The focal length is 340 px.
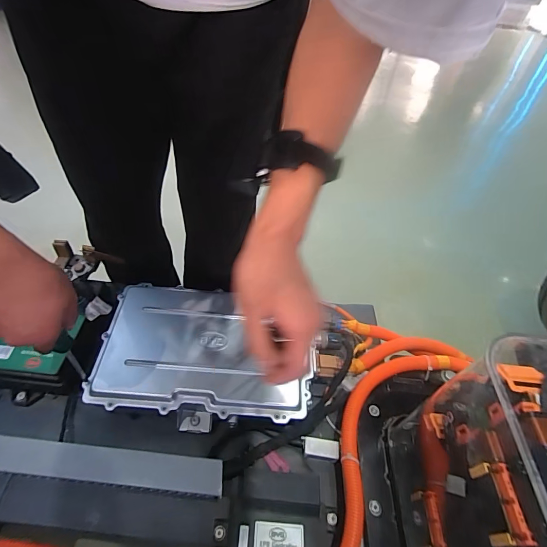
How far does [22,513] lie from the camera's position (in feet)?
1.470

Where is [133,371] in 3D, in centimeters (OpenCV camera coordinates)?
(-20.3, 13.9, 49.3)

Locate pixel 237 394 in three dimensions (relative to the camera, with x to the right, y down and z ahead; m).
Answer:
(-0.052, 0.168, 0.492)

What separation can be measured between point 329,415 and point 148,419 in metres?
0.283

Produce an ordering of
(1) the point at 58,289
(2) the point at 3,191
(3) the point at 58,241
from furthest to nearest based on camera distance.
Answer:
(3) the point at 58,241 > (1) the point at 58,289 > (2) the point at 3,191

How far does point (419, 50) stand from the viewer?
0.220 m

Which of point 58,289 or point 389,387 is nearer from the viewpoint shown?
point 58,289

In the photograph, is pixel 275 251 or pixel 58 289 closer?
pixel 275 251

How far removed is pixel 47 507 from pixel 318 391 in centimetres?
39.9

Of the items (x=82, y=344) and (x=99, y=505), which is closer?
(x=99, y=505)

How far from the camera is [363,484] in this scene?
1.525 ft

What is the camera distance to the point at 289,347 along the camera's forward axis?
27.7 cm

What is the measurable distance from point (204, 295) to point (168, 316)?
0.227 feet

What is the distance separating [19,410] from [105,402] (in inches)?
6.32

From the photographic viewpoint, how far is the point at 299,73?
29.2cm

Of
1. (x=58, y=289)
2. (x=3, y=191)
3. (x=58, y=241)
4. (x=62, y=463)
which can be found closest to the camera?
(x=3, y=191)

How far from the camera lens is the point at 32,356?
19.86 inches

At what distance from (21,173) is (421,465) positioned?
0.580m

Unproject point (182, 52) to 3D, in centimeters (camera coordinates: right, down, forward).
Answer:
(-11.2, -27.1, 38.6)

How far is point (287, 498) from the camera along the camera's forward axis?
1.518 feet

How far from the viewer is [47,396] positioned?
531 mm

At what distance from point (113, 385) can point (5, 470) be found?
0.158m

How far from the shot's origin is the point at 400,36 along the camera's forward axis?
8.55 inches
